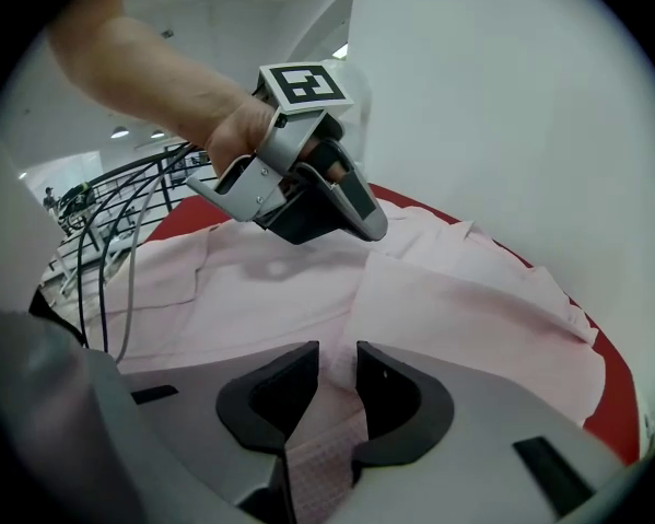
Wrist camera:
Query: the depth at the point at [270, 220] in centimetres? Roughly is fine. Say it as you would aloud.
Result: fifteen centimetres
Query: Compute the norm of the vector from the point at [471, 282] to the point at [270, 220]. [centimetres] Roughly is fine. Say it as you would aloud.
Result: twenty-four centimetres
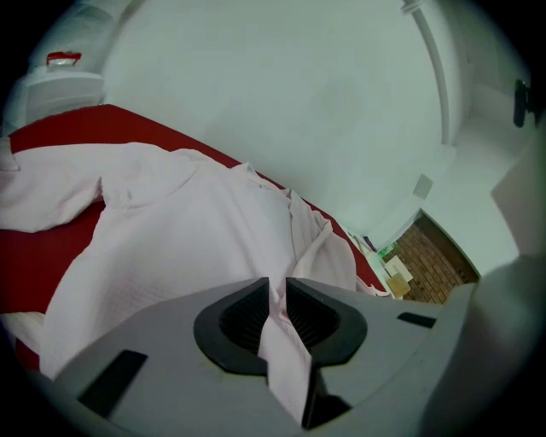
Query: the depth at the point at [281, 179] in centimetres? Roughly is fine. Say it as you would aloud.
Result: fifty-three centimetres
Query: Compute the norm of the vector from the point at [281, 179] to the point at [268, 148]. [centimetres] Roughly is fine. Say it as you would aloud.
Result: fourteen centimetres
